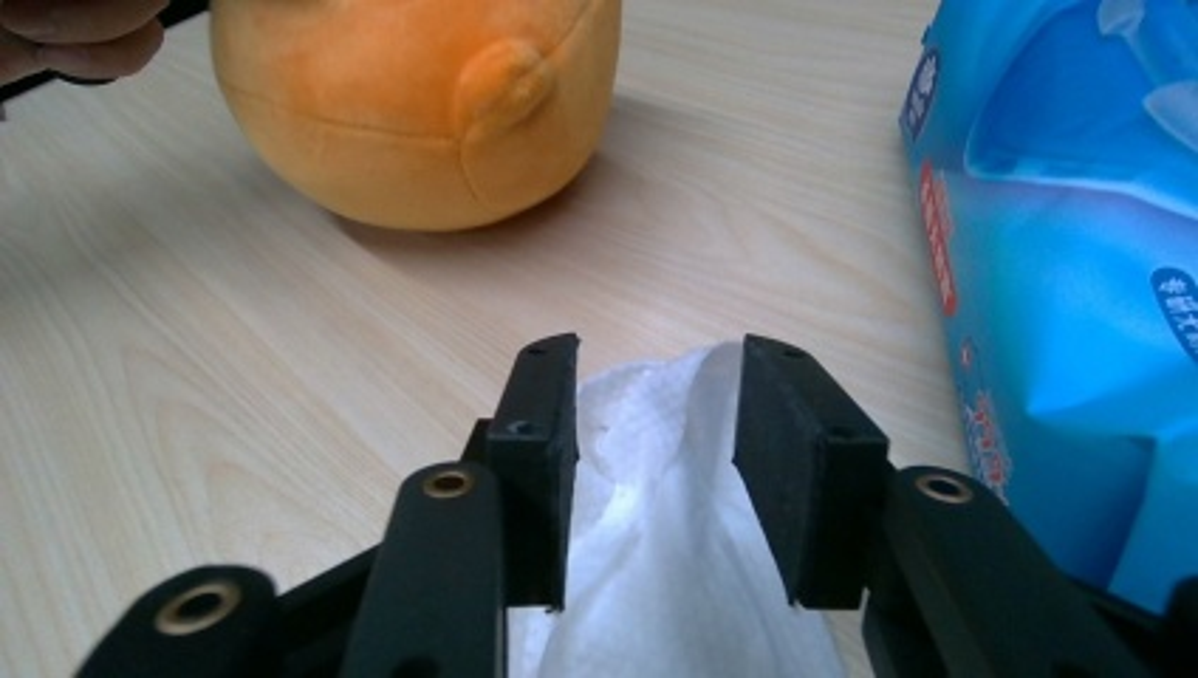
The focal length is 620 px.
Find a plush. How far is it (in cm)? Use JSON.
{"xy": [416, 105], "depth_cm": 18.3}
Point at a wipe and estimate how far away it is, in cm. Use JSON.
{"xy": [676, 611], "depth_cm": 12.7}
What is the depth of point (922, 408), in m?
0.162
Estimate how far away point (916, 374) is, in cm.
16.9
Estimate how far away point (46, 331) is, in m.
0.253
